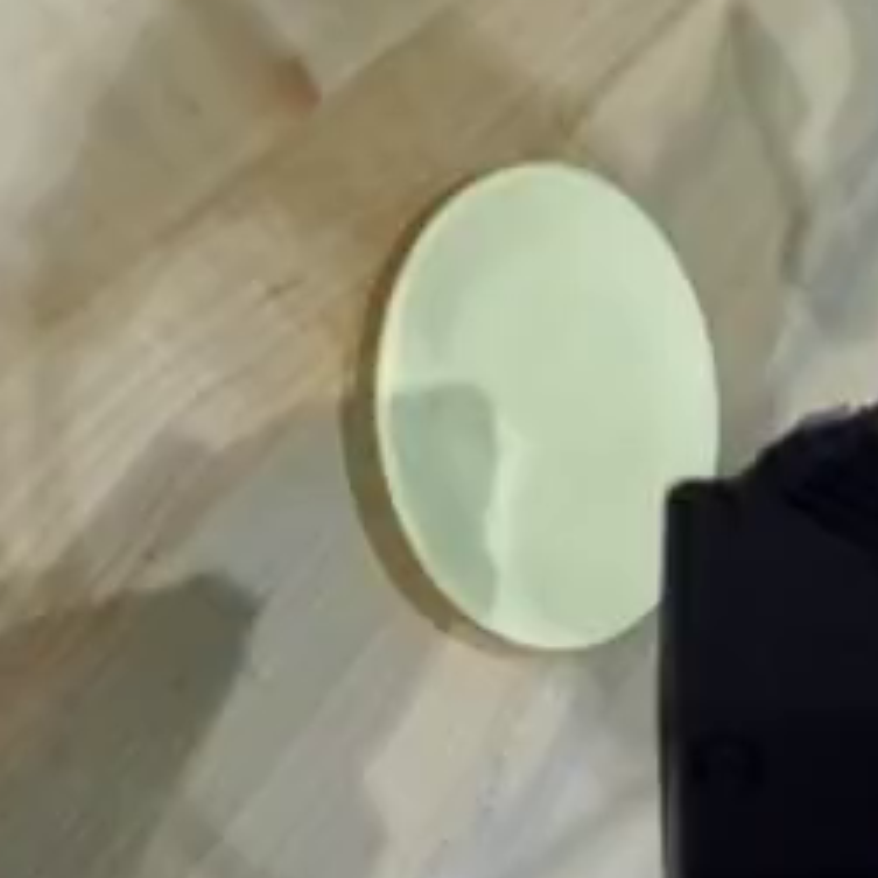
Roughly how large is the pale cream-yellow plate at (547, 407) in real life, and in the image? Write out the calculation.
Real span ≈ 11.6 cm
Edges: (480, 631), (601, 178)
Span in pixels = √((601 − 480)² + (631 − 178)²) = 469 px
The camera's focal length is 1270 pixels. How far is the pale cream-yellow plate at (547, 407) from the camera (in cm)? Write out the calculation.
Distance = focal length × real span / span in pixels = 1270 × 11.6 / 469 = 31.4 cm
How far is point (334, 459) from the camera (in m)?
0.261
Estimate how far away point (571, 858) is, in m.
0.302
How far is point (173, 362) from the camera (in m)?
0.236
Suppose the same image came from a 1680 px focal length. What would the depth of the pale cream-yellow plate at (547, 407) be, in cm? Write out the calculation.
Distance = focal length × real span / span in pixels = 1680 × 11.6 / 469 = 41.6 cm
